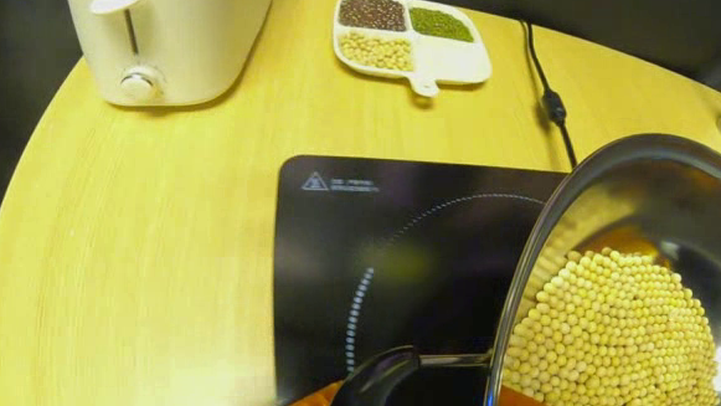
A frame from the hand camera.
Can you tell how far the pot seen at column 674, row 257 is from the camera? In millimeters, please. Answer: 190 mm
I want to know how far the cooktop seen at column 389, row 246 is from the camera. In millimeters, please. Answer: 208 mm
